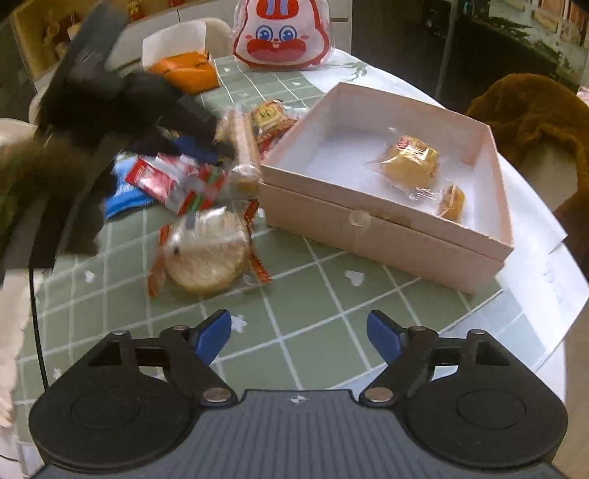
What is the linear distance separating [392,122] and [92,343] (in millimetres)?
409

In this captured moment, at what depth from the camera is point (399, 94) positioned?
405 mm

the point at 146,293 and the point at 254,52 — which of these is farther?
the point at 254,52

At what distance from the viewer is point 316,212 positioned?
8.34 inches

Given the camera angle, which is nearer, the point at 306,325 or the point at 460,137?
the point at 306,325

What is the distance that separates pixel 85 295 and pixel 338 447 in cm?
28.7

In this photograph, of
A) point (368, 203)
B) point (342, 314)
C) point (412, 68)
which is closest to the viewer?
point (368, 203)

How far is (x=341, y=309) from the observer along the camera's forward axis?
0.206 m

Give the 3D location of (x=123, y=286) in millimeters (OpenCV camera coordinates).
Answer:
(-167, 36, 222)

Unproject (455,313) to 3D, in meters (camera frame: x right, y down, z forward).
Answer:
(0.130, 0.054, 0.196)

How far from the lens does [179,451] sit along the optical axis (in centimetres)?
3.6

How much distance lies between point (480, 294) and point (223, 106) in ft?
1.481

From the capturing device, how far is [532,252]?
223mm

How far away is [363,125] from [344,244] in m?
0.187

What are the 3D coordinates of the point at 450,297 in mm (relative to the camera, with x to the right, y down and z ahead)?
(129, 41, 205)

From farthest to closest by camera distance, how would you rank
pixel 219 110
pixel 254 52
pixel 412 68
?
1. pixel 412 68
2. pixel 254 52
3. pixel 219 110

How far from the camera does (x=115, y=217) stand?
0.275 metres

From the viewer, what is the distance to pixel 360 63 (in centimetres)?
48.7

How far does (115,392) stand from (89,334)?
21.6 centimetres

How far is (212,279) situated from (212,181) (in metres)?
0.107

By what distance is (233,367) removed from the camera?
0.603ft

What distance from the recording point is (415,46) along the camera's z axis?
5.519 feet

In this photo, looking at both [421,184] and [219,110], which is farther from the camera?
[219,110]
